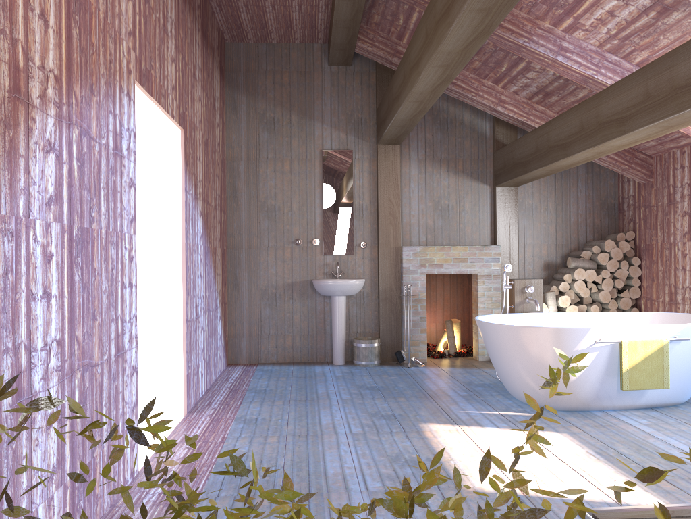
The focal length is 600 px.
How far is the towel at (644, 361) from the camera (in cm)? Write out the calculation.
Edges: (644, 339), (644, 389)
True size ≈ 35.6 cm
Size in pixels = 389 − 339 = 50 px
Distance from the camera = focal length × true size ÷ size in pixels = 600 × 35.6 ÷ 50 = 427.2 cm
